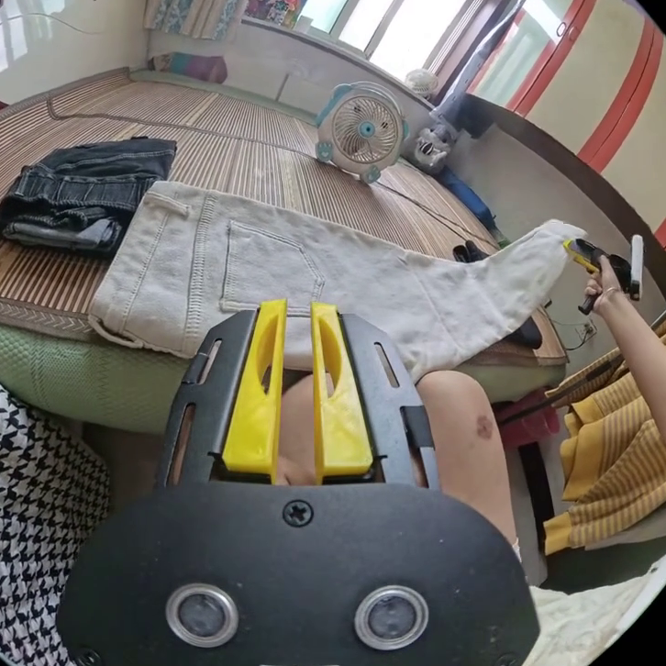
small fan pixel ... (363,130)
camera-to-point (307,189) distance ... 60.3 centimeters
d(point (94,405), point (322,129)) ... 96.1 centimeters
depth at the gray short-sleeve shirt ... Not visible
